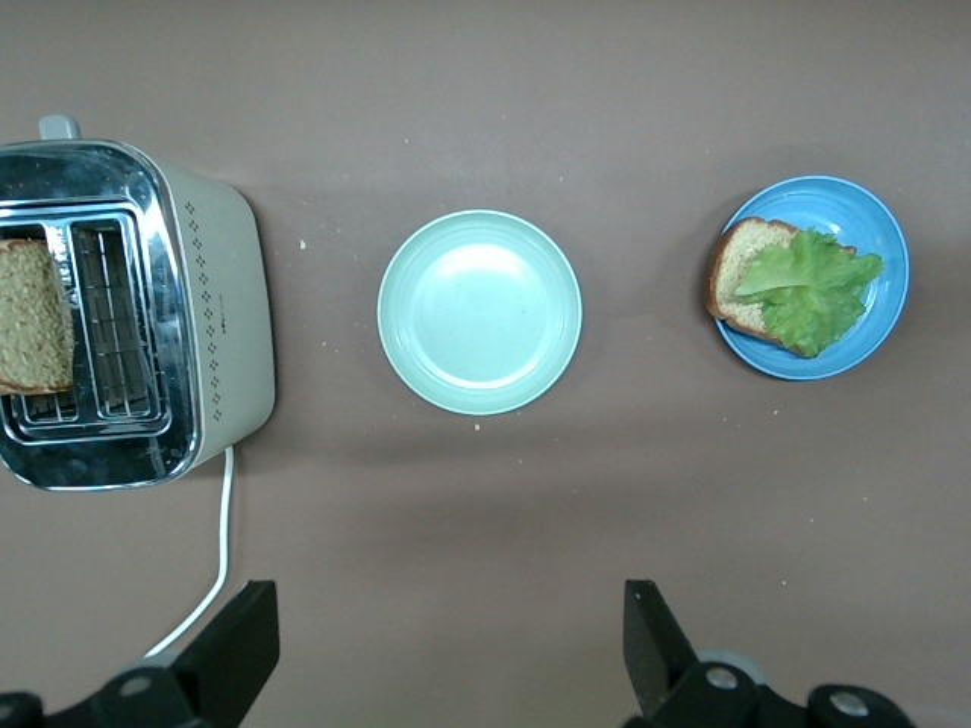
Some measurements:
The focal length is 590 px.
- How far should the end effector advance along its axis to be level with the toaster at pixel (153, 243)? Tell me briefly.
- About 25.1 cm, forward only.
- Operator question: how far should I jog the arm left/right and up/down to center on the toaster at pixel (153, 243)? Reply in plain English.
- 22.3 cm to the left and 12.8 cm up to line up with the toaster at pixel (153, 243).
